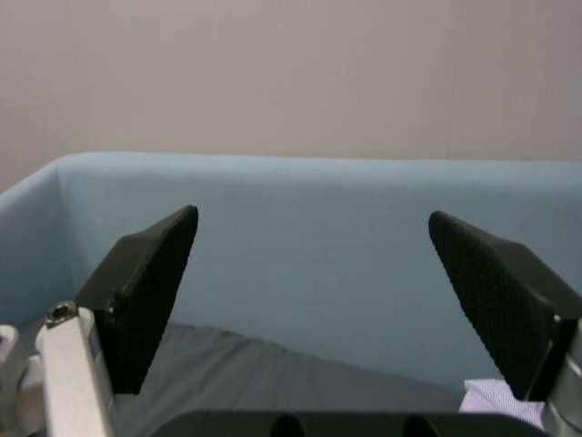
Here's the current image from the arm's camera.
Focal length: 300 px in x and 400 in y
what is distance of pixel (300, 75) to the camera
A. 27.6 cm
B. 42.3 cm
B.
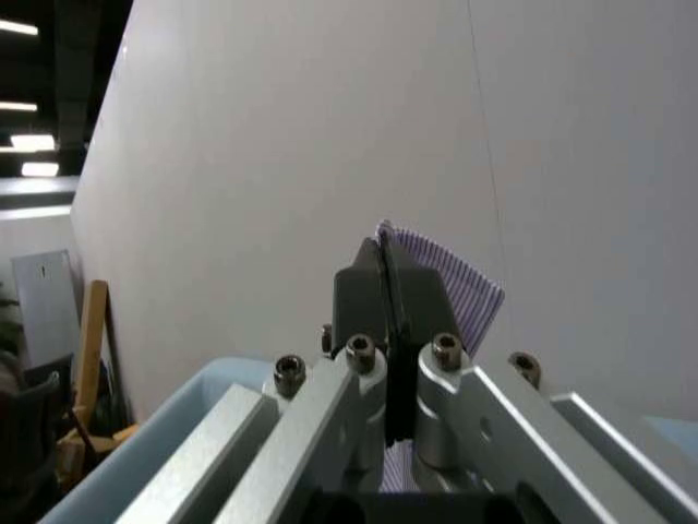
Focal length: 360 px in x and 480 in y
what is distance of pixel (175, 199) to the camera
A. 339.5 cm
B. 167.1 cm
B.
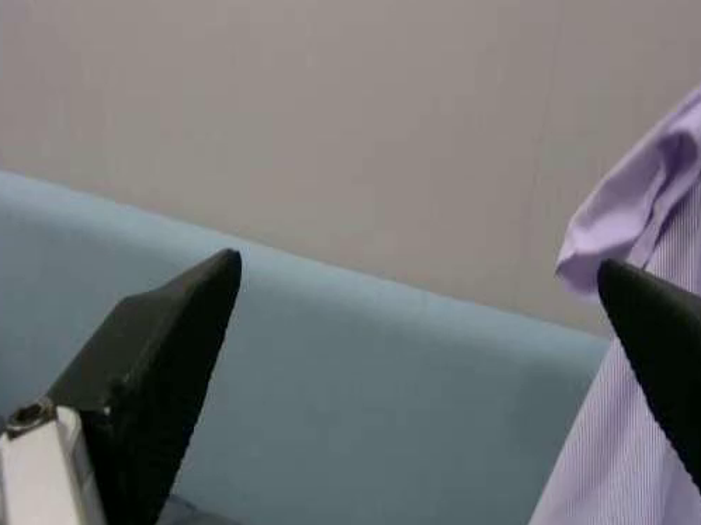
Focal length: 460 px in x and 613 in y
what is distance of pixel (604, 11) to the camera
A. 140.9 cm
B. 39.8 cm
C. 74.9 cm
B.
